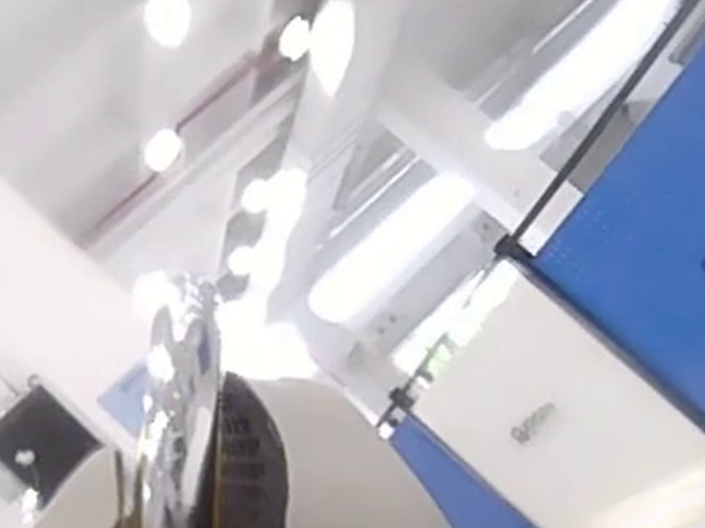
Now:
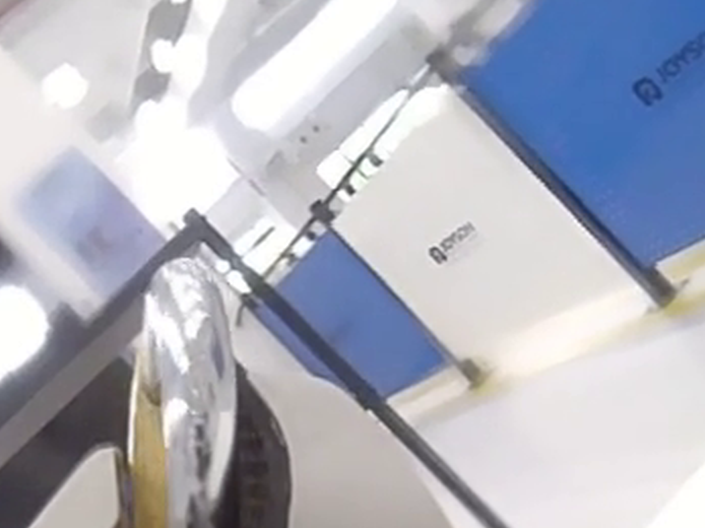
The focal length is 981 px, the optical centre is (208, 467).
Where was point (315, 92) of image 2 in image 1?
[390, 286]
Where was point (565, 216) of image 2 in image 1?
[646, 390]
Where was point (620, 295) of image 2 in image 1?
out of view
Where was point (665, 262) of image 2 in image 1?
out of view
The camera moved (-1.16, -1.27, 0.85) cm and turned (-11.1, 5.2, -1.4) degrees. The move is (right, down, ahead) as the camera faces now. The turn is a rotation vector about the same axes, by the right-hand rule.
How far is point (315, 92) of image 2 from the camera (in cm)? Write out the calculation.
Same point in image 1: (390, 286)
Lens distortion: small
With the camera's turn undone = (390, 286) rotated by (11.1, -5.2, 1.4) degrees = (313, 87)
Shift in y = 87 − 92 = -5 px, too small to triangulate
Depth by eye ≈ 566.3 cm
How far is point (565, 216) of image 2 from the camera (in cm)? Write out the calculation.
Same point in image 1: (646, 390)
Lens distortion: small
With the camera's turn undone = (646, 390) rotated by (11.1, -5.2, 1.4) degrees = (559, 209)
Shift in y = 209 − 216 = -7 px, too small to triangulate
Depth by eye ≈ 329.9 cm
